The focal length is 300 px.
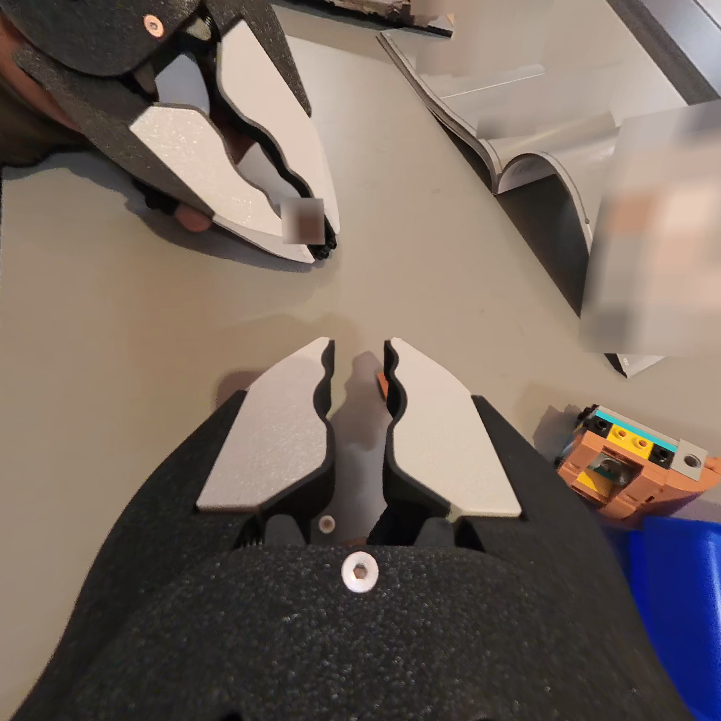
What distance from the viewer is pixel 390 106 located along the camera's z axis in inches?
9.76

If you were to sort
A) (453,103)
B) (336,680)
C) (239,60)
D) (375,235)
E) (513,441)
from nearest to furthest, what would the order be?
(336,680) → (513,441) → (239,60) → (375,235) → (453,103)

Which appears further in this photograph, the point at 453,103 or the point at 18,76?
the point at 453,103

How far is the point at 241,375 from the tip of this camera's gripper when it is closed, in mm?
73

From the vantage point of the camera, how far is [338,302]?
0.190m

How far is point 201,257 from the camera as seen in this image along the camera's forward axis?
0.617ft

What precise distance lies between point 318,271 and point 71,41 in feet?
0.419

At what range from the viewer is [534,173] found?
229mm

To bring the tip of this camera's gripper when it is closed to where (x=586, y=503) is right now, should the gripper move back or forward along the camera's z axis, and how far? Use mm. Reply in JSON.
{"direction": "forward", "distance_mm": 24}

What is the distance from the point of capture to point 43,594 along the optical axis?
131mm

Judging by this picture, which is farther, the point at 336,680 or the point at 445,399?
the point at 445,399

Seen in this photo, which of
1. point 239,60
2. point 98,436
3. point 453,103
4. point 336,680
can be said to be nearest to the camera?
point 336,680

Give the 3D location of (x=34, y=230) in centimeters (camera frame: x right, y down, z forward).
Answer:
(-19.4, -7.8, 18.0)

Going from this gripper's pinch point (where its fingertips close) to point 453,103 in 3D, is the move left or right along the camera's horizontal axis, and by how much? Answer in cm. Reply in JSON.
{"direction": "right", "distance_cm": 7.6}

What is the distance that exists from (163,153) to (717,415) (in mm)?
344

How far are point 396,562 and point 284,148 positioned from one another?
0.175 metres

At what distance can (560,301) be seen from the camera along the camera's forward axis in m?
0.209

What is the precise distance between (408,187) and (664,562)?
254 mm

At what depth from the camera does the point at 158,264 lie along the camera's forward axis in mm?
183

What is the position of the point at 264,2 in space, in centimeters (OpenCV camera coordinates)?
(-4.1, -15.3, 12.9)

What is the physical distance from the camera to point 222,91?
13.1 centimetres

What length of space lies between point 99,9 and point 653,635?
12.93 inches

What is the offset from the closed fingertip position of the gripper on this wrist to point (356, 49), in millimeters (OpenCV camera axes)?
(-3, -264, 119)

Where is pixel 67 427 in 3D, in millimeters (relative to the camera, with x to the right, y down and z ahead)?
(-147, 33, 151)

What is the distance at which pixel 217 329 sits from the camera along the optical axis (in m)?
0.176

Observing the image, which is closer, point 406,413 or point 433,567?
point 433,567

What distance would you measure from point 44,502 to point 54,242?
0.146 meters
